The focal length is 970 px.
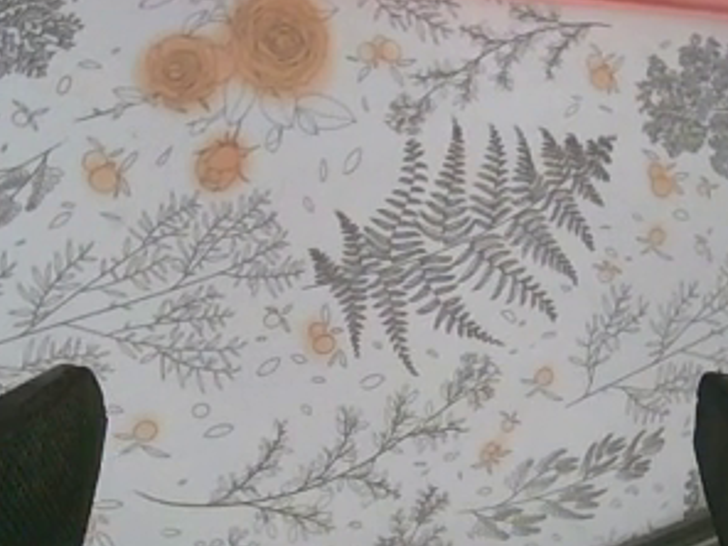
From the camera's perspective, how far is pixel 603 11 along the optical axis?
44.3 centimetres

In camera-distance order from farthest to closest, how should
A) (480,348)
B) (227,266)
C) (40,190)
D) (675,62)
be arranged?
(675,62), (480,348), (227,266), (40,190)

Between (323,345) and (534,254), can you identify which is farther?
(534,254)

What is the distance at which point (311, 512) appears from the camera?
399 mm

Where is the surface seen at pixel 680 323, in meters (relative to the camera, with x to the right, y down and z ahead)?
(0.153, 0.024, 0.463)

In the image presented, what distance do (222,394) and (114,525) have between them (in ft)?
0.21

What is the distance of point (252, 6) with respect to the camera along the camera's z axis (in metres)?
0.39

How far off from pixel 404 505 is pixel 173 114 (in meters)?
0.19

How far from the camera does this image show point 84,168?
0.36 meters

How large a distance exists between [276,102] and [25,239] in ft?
0.36

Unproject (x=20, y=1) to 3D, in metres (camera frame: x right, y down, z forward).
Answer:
(-0.126, -0.100, 0.356)

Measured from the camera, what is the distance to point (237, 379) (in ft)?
1.27

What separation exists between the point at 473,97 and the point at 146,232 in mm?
153

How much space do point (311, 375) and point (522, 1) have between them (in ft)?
0.62

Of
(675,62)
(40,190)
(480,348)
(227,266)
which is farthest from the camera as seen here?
(675,62)

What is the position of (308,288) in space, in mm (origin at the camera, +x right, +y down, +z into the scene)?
(-23, 6, 397)

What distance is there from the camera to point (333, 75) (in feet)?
1.31

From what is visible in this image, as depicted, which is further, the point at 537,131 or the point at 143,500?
the point at 537,131

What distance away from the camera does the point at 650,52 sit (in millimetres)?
454

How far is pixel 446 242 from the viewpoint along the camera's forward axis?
0.42m

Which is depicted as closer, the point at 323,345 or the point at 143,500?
the point at 143,500

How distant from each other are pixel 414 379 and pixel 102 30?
0.622ft

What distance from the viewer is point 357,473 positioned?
16.01 inches
